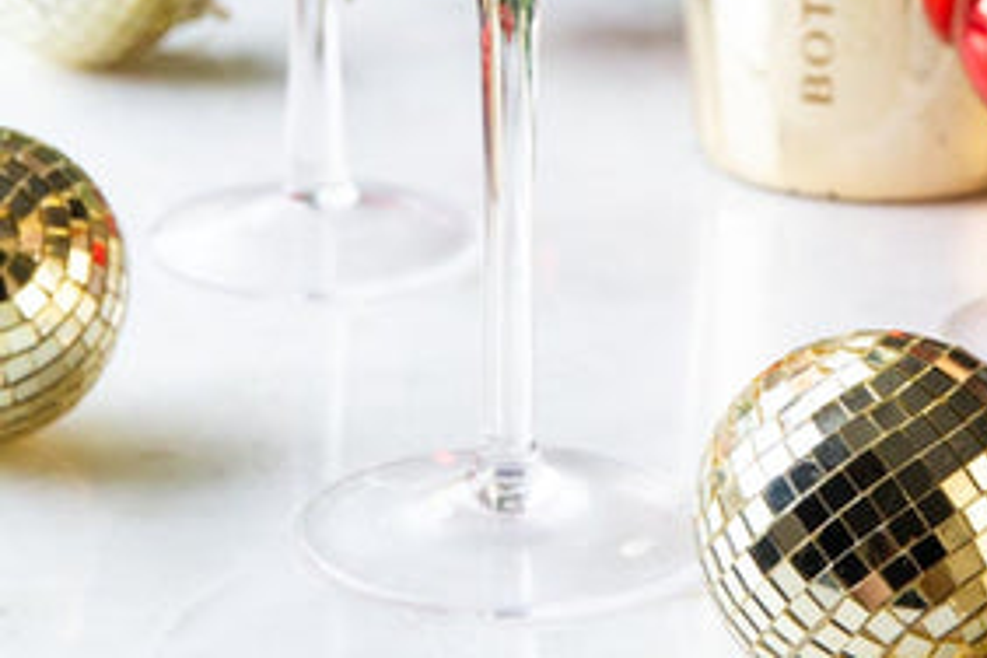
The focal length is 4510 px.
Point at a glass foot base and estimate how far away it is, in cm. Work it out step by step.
Location: (505, 551)
Opposite edges: (302, 533), (691, 544)
Size in the image = √((691 - 302)² + (544 - 533)²) = 389 px
True size ≈ 7.2 cm
Distance from the camera = focal length · true size / size in the image = 4510 · 7.2 / 389 = 83.5 cm
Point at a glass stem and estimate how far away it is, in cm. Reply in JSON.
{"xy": [509, 211], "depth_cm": 84.2}
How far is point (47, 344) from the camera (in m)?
0.849
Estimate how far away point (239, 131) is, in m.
1.080
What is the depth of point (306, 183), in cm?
103.9
